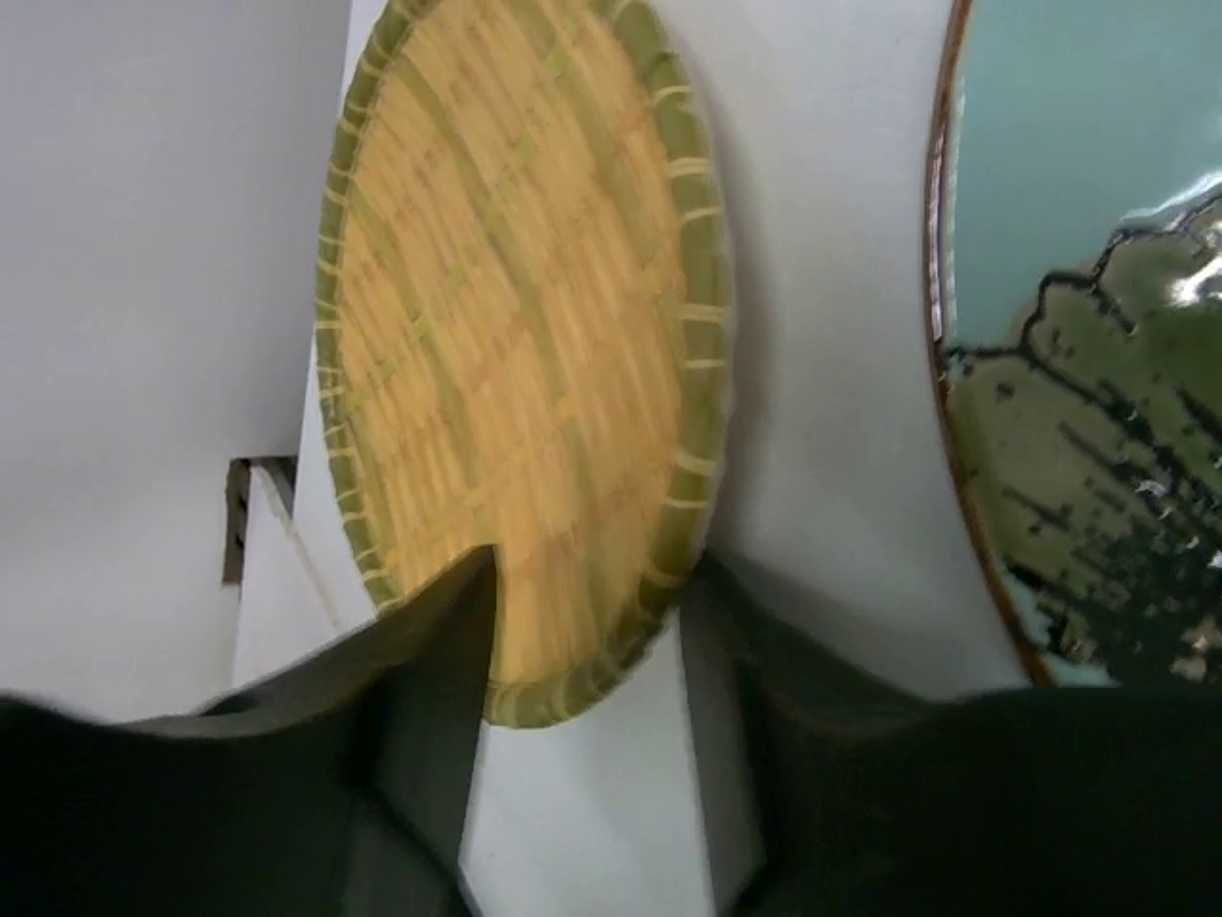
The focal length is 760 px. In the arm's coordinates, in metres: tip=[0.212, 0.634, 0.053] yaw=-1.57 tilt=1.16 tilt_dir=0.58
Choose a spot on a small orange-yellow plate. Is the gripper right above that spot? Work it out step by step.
Small orange-yellow plate: at (516, 344)
Going straight down, the gripper lands at: (604, 559)
Error right in the picture ≈ -0.032 m
Error up in the picture ≈ 0.047 m
Picture right, in the arm's axes = (cos(yaw), sin(yaw)) = (cos(-1.57), sin(-1.57)) = (0.001, -1.000)
Picture up, in the arm's axes = (-sin(yaw), cos(yaw)) = (1.000, 0.001)
Move = error right × picture right + error up × picture up = -0.032 × (0.001, -1.000) + 0.047 × (1.000, 0.001) = (0.047, 0.032) m
New position = tip + move = (0.212, 0.634) + (0.047, 0.032) = (0.259, 0.666) m
Distance to move = √(0.047² + 0.032²) = 0.057 m
Lined up (within 0.02 m)? 0.057 ≥ 0.02, so no
